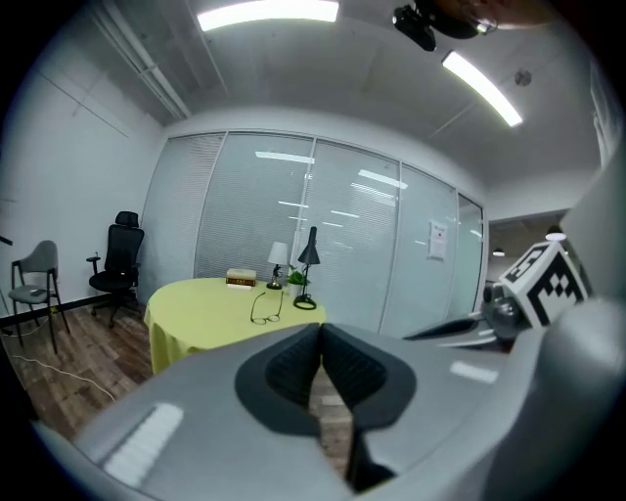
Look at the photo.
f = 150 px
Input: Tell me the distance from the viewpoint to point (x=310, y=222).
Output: Approx. 1.48 m
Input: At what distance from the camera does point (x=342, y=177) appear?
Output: Approx. 1.52 m
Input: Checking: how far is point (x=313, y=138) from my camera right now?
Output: Approx. 1.49 m
